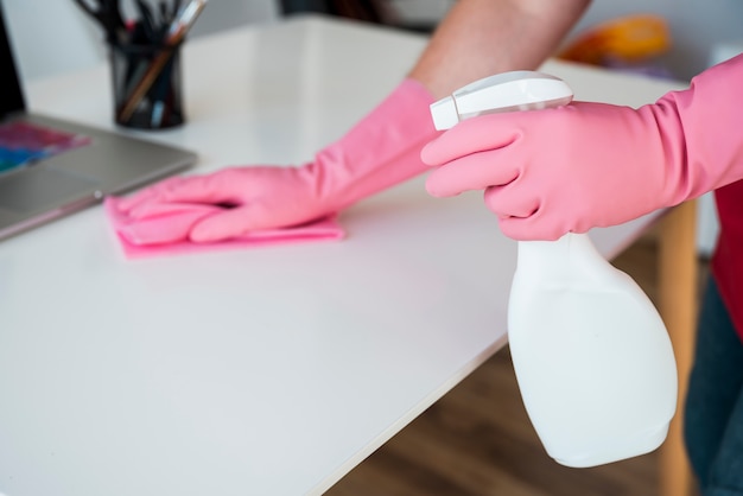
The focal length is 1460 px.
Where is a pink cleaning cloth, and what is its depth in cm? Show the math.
Position in the image: (182, 221)
Endpoints: (115, 230), (343, 235)
Size in the image = √((343 - 115)² + (235 - 230)²) = 228 px
Actual size ≈ 19.8 cm
Depth = focal length · actual size / size in the image = 1460 · 19.8 / 228 = 126.8 cm
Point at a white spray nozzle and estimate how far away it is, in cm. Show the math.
Position in the image: (501, 96)
Endpoints: (431, 110), (566, 84)
Size in the image = √((566 - 431)² + (110 - 84)²) = 137 px
Actual size ≈ 9.5 cm
Depth = focal length · actual size / size in the image = 1460 · 9.5 / 137 = 101.2 cm
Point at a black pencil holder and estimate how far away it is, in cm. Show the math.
Position in the image: (147, 86)
Endpoints: (138, 45), (156, 128)
Size in the image = √((156 - 138)² + (128 - 45)²) = 85 px
Actual size ≈ 9.0 cm
Depth = focal length · actual size / size in the image = 1460 · 9.0 / 85 = 154.6 cm
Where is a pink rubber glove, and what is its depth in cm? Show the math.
Position in the image: (300, 184)
Endpoints: (132, 234), (436, 132)
Size in the image = √((436 - 132)² + (234 - 132)²) = 321 px
Actual size ≈ 28.5 cm
Depth = focal length · actual size / size in the image = 1460 · 28.5 / 321 = 129.6 cm
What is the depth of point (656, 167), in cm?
102.9
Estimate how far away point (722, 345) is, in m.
1.441
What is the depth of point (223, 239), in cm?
127.7
